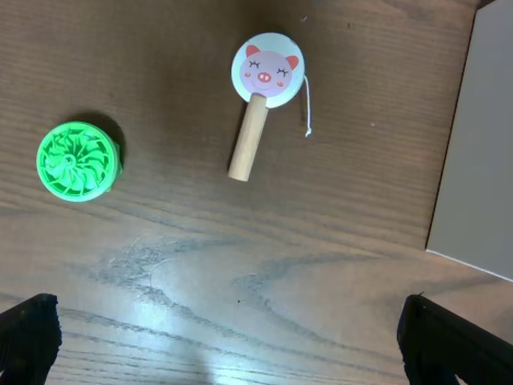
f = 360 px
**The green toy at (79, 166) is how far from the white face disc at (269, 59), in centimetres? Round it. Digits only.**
14

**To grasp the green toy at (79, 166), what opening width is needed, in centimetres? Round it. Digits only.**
5

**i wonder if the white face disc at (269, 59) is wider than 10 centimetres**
No.

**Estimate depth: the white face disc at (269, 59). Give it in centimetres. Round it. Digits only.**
24

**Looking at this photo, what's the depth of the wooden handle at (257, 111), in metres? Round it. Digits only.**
0.24

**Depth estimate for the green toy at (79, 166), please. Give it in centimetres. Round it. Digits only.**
23

